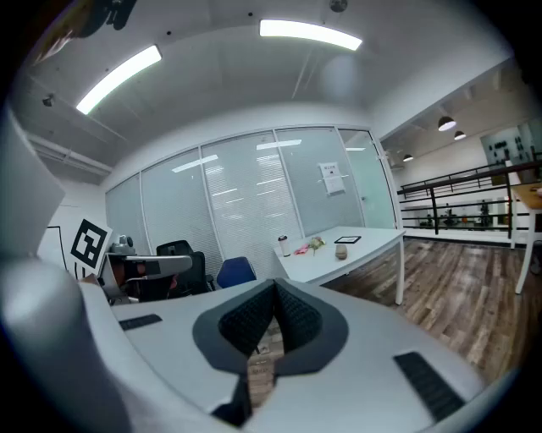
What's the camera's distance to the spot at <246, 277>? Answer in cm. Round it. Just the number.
112
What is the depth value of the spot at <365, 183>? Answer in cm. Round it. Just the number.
186
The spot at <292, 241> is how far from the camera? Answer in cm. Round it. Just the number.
166
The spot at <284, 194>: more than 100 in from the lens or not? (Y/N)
N
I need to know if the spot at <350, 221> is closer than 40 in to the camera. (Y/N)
N
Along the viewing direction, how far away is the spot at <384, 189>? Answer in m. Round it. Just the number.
1.92
